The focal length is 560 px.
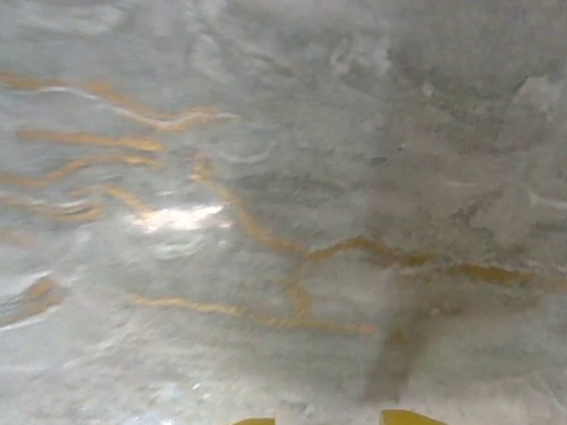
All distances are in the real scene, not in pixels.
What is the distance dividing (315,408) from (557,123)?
6.7 cm

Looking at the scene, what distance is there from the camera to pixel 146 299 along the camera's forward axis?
0.099 meters

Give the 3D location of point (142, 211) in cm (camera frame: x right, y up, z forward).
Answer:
(-2.2, 0.0, 8.9)

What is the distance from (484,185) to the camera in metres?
0.075

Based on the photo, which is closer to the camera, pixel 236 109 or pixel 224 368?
pixel 236 109

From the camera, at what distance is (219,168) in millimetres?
82

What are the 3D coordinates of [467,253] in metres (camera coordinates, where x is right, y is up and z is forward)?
(0.027, -0.006, 0.081)

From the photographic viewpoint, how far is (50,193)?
9.1cm

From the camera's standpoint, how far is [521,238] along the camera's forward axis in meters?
0.078

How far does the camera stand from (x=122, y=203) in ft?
0.293

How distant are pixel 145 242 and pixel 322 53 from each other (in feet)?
0.140

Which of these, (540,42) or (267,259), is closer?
(540,42)

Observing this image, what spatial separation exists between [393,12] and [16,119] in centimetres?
5.7

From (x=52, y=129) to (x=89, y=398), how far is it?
60 mm

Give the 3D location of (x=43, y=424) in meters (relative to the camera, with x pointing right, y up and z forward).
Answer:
(-0.053, -0.047, 0.125)

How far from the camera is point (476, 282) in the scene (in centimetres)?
8.3

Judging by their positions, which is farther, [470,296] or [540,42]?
[470,296]

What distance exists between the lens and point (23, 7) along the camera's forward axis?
7.6 cm

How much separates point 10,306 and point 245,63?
0.068 metres

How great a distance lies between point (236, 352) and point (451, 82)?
60 millimetres

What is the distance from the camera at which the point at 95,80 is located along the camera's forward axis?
0.079m
